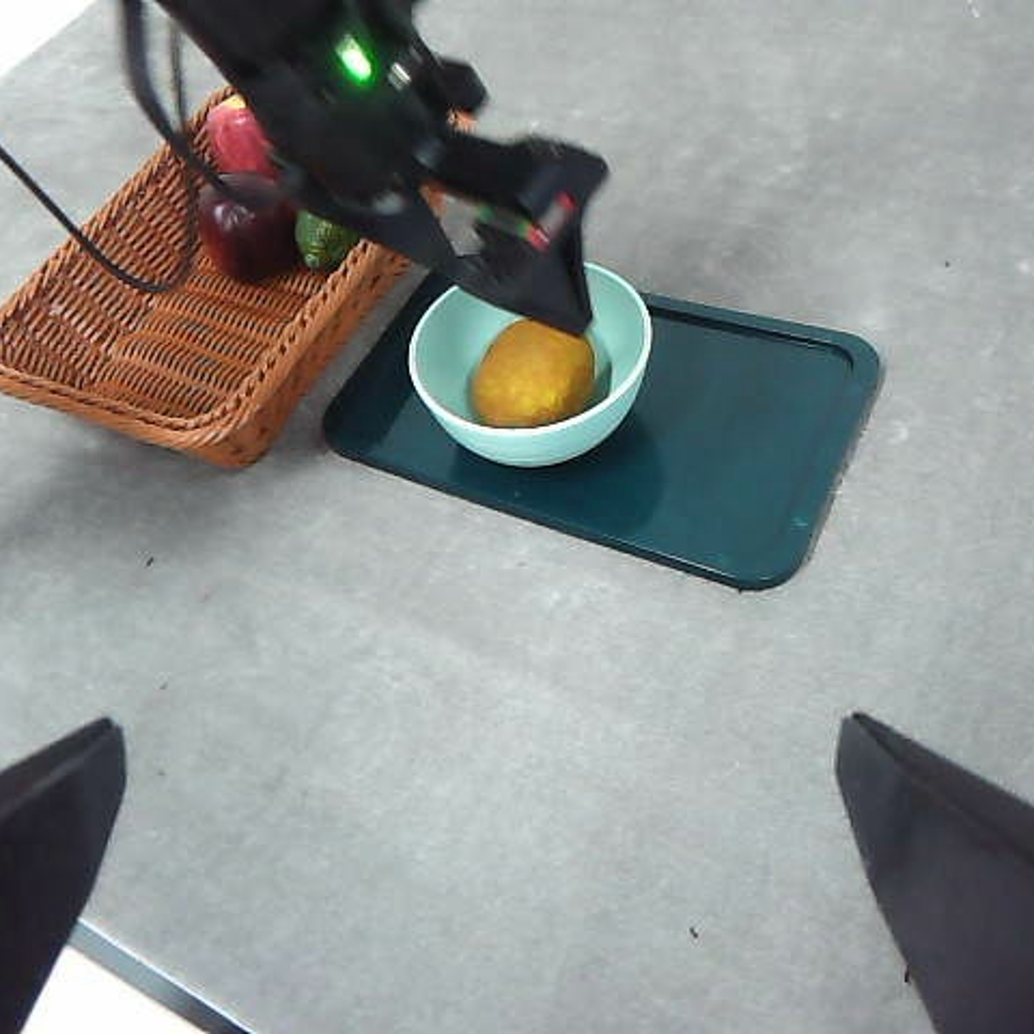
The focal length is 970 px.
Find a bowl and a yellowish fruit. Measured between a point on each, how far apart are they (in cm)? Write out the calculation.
Bowl: at (444, 367), depth ≈ 49.1 cm
Yellowish fruit: at (535, 375), depth ≈ 46.7 cm
Difference in the image plane ≈ 4.5 cm
Depth difference = 49.1 - 46.7 = 2.4 cm
Straight-line distance = √(difference in the image plane² + depth difference²) = √(4.5² + 2.4²) = 5.1 cm
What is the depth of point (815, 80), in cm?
65.1
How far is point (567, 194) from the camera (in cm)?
36.3
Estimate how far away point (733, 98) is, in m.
0.654
